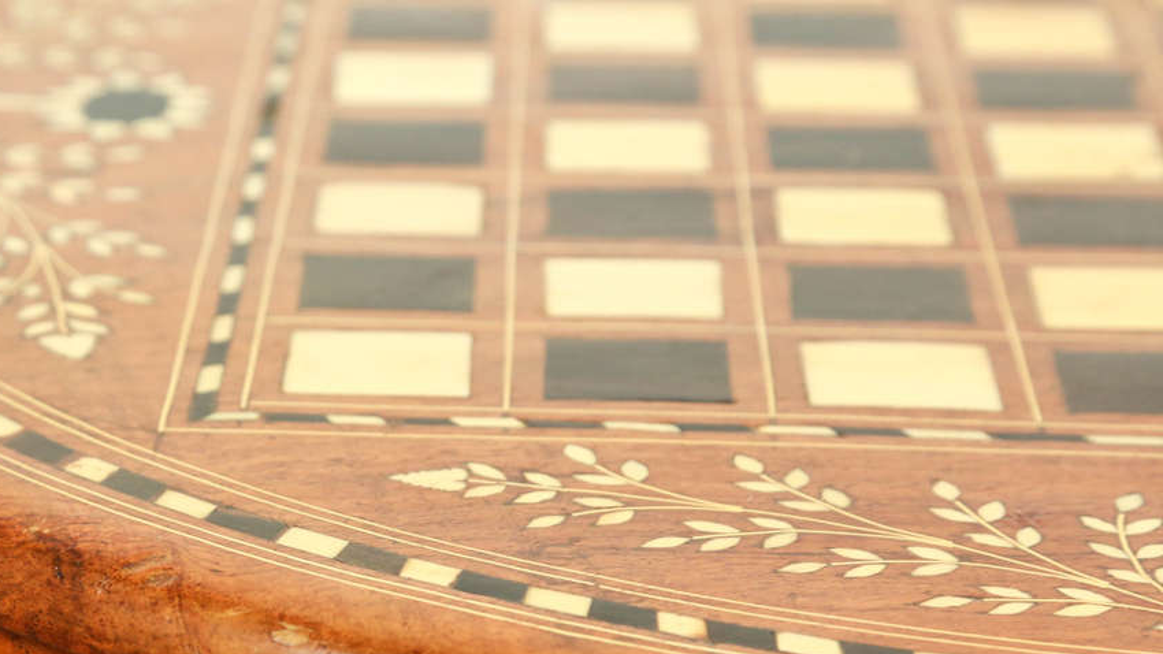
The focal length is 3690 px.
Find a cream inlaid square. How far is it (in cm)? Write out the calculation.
Position in the image: (899, 375)
Endpoints: (805, 370), (998, 381)
Span in the image = √((998 − 805)² + (381 − 370)²) = 193 px
Physical span ≈ 2.4 cm
Depth = focal length × physical span ÷ span in the image = 3690 × 2.4 ÷ 193 = 45.9 cm
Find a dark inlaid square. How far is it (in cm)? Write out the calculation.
Position in the image: (636, 370)
Endpoints: (543, 368), (729, 372)
Span in the image = √((729 − 543)² + (372 − 368)²) = 186 px
Physical span ≈ 2.4 cm
Depth = focal length × physical span ÷ span in the image = 3690 × 2.4 ÷ 186 = 47.6 cm
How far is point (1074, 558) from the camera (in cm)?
42.7
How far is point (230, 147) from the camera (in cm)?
53.2
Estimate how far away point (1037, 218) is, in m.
0.511
